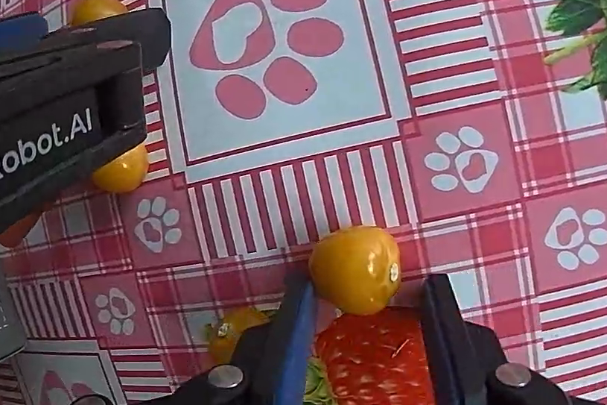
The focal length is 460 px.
Q1. To centre the strawberry-print oilcloth in view, should the wrist camera pan right or left?
A1. right

Q2. To tow the strawberry-print oilcloth closer to the centre of the photo, which side of it should the rope be tied to, left or right?
A2. left

Q3. Tap the yellow tomato @ [354, 269] on its side nearest the orange-yellow tomato @ [123, 174]. Does it scoot left or right as the camera sees it?
A3. right

Q4. Treating the image as a 2D array with row 0 at the bottom, is the yellow tomato @ [354, 269] in a lower-numbered row than the orange-yellow tomato @ [123, 174]?
A4. yes

Q5. If the camera swivels sideways, in which direction, left or right, does the orange-yellow tomato @ [123, 174] get centred before it is lost?
A5. left

